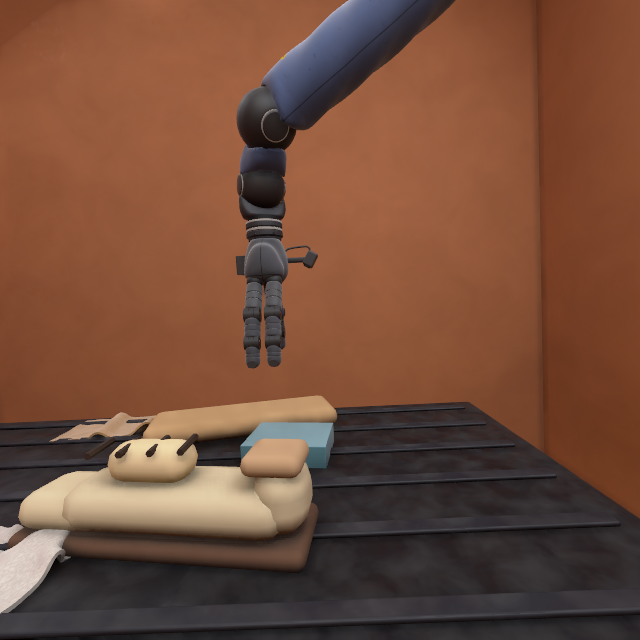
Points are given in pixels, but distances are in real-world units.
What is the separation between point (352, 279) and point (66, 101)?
79.53 inches

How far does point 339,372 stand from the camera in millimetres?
2150

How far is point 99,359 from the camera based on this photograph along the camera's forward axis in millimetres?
2160

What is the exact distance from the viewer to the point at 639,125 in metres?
1.42

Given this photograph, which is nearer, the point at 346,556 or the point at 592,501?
the point at 346,556

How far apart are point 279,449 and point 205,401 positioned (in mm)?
1950

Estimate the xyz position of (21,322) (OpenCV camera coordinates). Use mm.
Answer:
(-1849, 15, 2153)

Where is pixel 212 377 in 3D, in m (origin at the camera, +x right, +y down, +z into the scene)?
(-0.668, 0.357, 2.159)

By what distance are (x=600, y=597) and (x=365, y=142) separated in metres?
2.21

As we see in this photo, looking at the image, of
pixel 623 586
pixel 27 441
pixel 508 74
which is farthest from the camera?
pixel 508 74

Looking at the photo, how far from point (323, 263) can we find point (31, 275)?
1797 mm

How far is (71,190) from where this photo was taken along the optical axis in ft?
6.92

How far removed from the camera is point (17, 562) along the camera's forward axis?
350 mm

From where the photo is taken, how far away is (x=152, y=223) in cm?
211.5

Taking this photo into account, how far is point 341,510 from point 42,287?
2.47 metres

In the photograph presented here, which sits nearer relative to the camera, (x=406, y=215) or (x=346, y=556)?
(x=346, y=556)

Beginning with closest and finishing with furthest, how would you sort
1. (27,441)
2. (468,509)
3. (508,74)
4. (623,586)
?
(623,586)
(468,509)
(27,441)
(508,74)

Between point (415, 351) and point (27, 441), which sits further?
point (415, 351)

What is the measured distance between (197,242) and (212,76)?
0.98 meters

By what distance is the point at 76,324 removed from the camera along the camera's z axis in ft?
7.06

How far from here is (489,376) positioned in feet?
7.03

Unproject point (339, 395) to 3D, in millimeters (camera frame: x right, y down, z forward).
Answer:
(121, 469, 2158)

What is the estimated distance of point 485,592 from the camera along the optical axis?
304 mm
